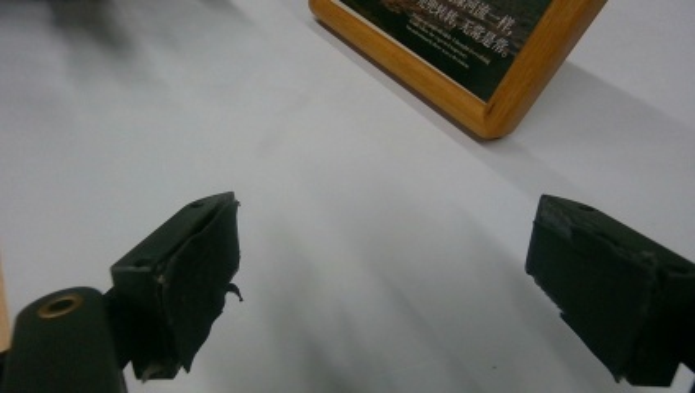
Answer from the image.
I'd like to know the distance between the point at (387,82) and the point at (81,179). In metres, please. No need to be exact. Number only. 0.17
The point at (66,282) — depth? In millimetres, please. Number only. 142
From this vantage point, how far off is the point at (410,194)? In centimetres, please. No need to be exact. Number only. 17
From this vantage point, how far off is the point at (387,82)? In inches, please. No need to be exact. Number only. 9
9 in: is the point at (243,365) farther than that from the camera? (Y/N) N
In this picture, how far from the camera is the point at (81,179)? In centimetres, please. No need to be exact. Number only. 17
